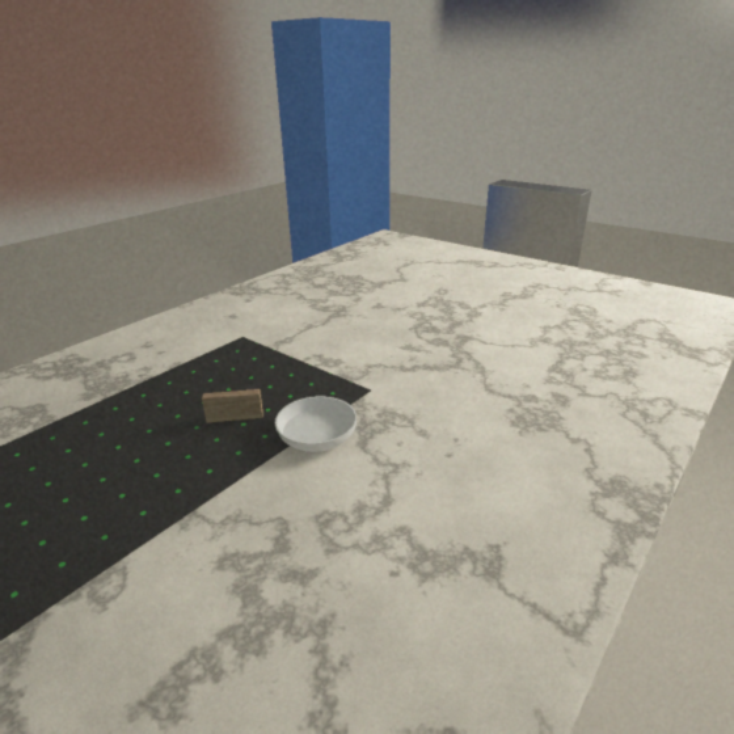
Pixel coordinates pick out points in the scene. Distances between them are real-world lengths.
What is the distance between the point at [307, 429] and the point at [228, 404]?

8 centimeters

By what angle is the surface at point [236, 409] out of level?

90 deg

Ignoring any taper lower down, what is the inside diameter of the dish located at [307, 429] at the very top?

7 centimeters

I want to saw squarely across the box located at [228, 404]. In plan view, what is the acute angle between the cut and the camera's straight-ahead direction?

7 deg

